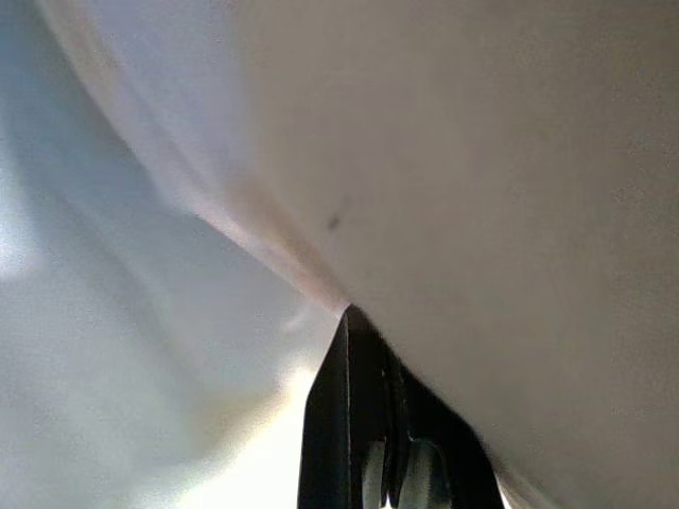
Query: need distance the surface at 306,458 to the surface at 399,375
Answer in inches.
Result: 0.8
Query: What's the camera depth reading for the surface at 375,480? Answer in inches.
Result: 2.8
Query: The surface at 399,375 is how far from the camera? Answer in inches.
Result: 2.9
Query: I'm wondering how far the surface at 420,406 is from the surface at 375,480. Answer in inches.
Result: 0.6
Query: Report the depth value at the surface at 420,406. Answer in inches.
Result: 2.8
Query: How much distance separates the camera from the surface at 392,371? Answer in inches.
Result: 3.0
